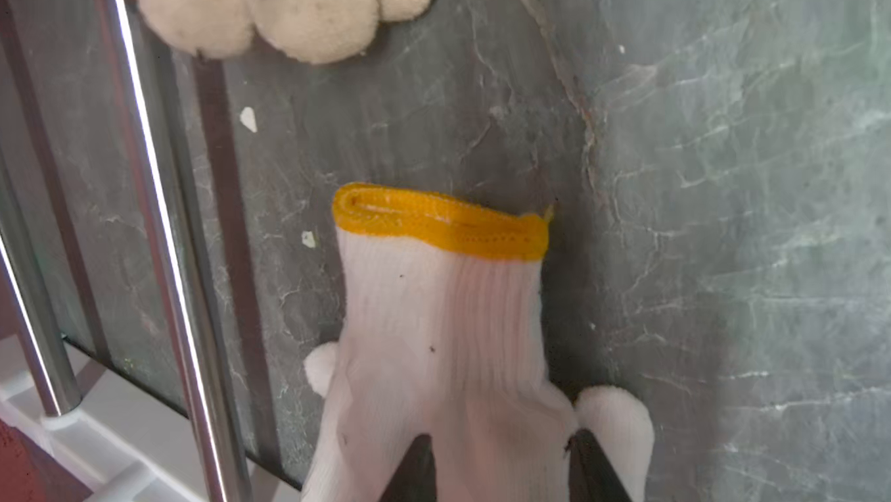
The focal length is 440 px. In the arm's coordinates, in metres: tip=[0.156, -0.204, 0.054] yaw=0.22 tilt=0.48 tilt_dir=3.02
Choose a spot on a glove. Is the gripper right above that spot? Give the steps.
Glove: at (412, 327)
Going straight down, the gripper lands at: (570, 335)
Gap right in the image ≈ -0.044 m
Gap up in the image ≈ 0.002 m
Image right, in the arm's axes = (cos(yaw), sin(yaw)) = (cos(0.22), sin(0.22)) = (0.976, 0.218)
Image up, in the arm's axes = (-sin(yaw), cos(yaw)) = (-0.218, 0.976)
Move = gap right × image right + gap up × image up = -0.044 × (0.976, 0.218) + 0.002 × (-0.218, 0.976) = (-0.043, -0.008) m
Target = tip + move = (0.156, -0.204) + (-0.043, -0.008) = (0.113, -0.212) m
Length of the move = √((-0.043)² + (-0.008)²) = 0.044 m
Lined up (within 0.02 m)? 0.044 ≥ 0.02, so no
